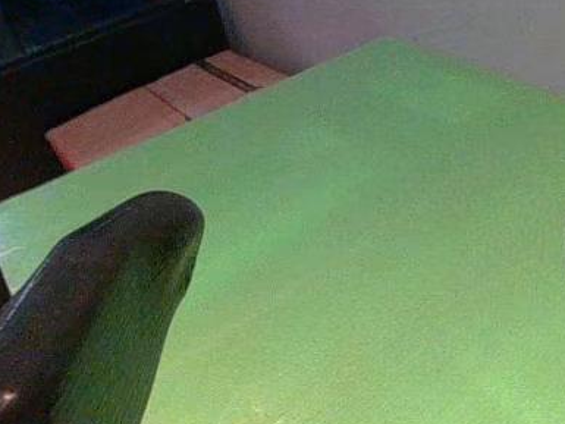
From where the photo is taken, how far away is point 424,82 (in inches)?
21.60

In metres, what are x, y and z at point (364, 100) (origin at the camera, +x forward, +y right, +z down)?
(0.543, 0.076, -0.103)

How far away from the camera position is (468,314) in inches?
13.17

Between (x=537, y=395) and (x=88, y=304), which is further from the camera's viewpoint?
(x=537, y=395)

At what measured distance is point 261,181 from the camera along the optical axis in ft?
1.545

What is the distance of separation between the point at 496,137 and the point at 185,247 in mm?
414

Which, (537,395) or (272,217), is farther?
(272,217)

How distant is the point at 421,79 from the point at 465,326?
29.5 cm

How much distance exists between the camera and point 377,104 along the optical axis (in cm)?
53.4

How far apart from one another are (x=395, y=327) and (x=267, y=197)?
0.521 ft

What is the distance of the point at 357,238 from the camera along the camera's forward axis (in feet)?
1.315

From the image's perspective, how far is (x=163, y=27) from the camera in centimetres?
87.8

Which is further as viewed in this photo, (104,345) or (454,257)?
(454,257)

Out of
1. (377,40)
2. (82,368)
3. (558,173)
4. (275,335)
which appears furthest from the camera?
(377,40)

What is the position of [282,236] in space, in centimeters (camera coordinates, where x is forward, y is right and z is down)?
(41.6, 0.0, 1.8)

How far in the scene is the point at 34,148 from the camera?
858 mm

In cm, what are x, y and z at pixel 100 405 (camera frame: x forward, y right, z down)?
(7.3, -2.1, 2.3)

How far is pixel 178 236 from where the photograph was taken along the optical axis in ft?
0.305

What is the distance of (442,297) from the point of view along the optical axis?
0.348 m

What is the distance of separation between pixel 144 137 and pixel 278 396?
0.527 meters

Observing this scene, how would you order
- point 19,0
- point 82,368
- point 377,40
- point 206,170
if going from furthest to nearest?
1. point 19,0
2. point 377,40
3. point 206,170
4. point 82,368

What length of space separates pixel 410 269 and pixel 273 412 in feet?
0.403
